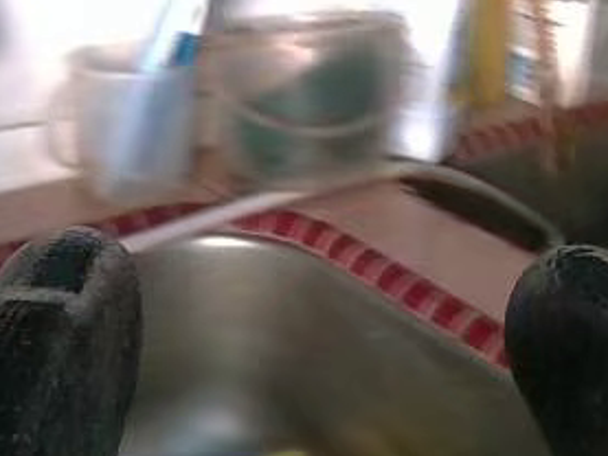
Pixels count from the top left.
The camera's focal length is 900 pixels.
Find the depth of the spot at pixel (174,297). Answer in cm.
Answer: Somewhere near 48.5 cm.
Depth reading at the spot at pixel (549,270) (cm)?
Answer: Somewhere near 10.2 cm.
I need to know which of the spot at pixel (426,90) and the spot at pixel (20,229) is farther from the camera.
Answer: The spot at pixel (426,90) is deeper.
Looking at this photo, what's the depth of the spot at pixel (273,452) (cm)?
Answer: I'd say 51.7 cm.
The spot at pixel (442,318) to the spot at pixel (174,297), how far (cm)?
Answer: I'd say 15.0 cm.
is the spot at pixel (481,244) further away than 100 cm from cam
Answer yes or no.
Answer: No
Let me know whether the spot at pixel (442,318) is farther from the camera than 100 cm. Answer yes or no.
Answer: No
